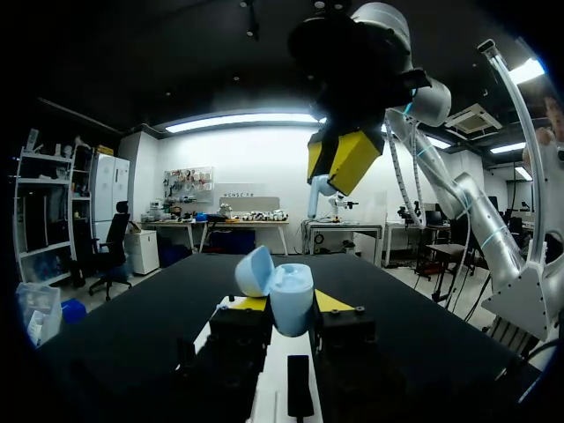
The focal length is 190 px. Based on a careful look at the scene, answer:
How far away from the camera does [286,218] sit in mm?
2903

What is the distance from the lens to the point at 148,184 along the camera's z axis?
2826mm

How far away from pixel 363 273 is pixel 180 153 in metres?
3.846

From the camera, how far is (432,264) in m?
2.343

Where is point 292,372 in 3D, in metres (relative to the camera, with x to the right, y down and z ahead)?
(-0.003, 0.144, 0.135)

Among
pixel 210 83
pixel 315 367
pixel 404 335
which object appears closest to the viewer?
pixel 315 367

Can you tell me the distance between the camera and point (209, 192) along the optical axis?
120.57 inches

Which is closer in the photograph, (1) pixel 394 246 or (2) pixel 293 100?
(2) pixel 293 100

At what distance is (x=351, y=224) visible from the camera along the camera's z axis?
91.04 inches

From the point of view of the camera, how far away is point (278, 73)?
7.688 ft

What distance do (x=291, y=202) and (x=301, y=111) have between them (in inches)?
61.43

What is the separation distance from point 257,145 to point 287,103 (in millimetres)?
962

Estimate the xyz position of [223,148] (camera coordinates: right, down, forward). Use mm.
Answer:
(-1318, -1355, 3064)

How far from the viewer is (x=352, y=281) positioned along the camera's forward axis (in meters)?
0.458

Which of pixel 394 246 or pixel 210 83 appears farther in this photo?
pixel 394 246

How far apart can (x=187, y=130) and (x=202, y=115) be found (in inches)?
21.94

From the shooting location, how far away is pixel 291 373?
135 millimetres

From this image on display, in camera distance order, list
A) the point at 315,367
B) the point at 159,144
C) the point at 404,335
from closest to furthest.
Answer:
the point at 315,367
the point at 404,335
the point at 159,144

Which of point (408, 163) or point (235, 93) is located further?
point (408, 163)

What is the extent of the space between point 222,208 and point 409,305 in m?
3.109

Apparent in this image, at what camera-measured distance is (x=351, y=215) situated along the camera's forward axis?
3167 millimetres

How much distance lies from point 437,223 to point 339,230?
65.76 inches

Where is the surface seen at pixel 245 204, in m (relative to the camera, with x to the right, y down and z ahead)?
(-0.836, -0.303, 3.062)
